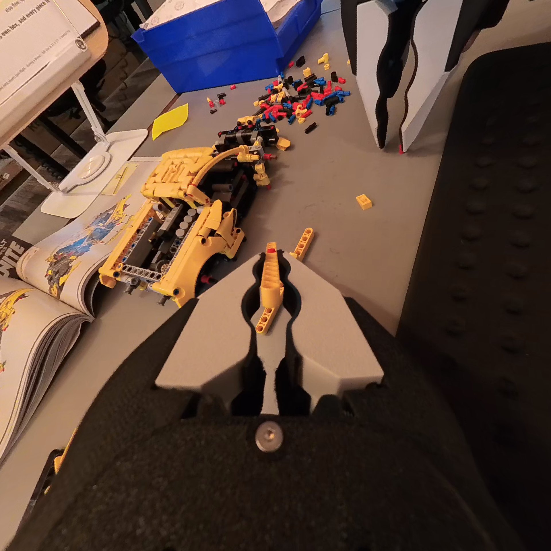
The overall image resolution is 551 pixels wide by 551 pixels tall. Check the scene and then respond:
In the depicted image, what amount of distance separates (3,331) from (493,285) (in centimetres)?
44.0

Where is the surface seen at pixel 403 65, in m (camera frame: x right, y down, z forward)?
(0.114, -0.187, 0.206)

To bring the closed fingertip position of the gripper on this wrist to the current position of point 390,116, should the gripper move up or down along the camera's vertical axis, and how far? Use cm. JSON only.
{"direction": "up", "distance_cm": 16.0}

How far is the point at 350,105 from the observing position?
0.283 metres

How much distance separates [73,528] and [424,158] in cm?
28.6

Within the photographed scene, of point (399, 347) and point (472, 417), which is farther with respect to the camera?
point (472, 417)

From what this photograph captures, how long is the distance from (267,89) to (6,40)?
33.4cm

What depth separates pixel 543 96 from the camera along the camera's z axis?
0.178m

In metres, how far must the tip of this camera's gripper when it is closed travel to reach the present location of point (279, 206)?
0.111

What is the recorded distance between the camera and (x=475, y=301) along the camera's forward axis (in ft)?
0.435

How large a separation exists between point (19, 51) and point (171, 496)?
0.518 metres

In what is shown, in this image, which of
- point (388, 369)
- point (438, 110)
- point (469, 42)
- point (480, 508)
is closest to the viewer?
point (480, 508)

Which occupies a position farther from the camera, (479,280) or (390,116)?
(390,116)

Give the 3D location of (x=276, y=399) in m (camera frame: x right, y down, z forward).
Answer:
(0.001, 0.087, 0.162)

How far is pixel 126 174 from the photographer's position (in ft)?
1.313

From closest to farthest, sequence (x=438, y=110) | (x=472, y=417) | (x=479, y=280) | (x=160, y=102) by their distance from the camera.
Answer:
(x=472, y=417), (x=479, y=280), (x=438, y=110), (x=160, y=102)

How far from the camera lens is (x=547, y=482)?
95 mm

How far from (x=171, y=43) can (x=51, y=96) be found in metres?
0.214

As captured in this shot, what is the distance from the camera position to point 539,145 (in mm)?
161

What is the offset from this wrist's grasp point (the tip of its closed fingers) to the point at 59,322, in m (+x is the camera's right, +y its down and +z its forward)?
(-0.219, 0.062, 0.082)

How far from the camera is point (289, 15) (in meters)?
0.344

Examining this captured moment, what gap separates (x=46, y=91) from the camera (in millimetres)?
310

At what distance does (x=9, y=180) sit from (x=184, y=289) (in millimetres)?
3729

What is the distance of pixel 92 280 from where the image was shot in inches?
10.27

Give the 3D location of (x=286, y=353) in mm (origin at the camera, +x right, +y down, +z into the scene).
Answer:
(4, 28, 83)

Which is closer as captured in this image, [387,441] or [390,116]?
[387,441]

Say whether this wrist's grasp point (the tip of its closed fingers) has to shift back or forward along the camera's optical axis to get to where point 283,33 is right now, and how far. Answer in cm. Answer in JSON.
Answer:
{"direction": "forward", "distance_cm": 18.2}
